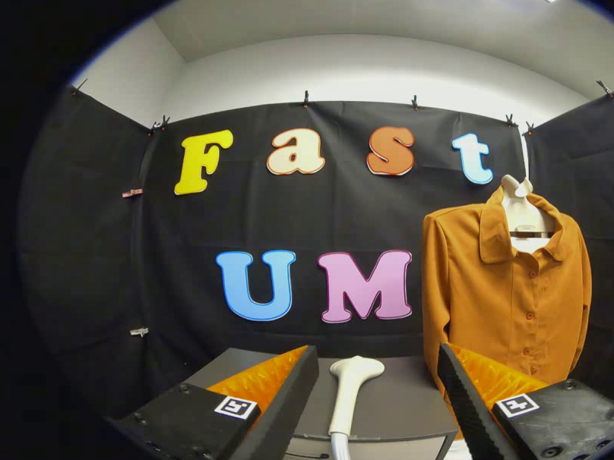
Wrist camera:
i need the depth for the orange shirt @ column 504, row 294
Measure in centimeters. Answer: 33 centimeters
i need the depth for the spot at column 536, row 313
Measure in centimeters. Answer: 30 centimeters
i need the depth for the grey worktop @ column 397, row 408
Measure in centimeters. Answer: 31 centimeters
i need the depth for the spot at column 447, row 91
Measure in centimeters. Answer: 97 centimeters
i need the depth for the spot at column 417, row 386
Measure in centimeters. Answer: 36 centimeters
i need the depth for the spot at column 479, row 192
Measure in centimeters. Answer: 88 centimeters
